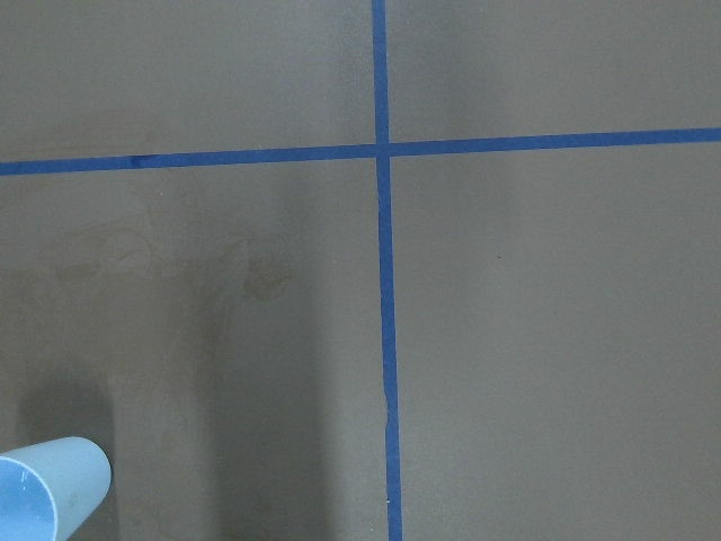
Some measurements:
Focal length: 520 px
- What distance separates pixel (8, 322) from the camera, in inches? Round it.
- About 16 in.
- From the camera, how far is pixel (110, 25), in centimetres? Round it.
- Its depth is about 40 cm.
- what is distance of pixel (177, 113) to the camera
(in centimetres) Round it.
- The depth is 40 cm.
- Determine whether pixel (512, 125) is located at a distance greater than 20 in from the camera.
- No
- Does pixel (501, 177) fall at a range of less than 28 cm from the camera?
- No
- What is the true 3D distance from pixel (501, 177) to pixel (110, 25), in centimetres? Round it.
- Straight line: 32 cm.
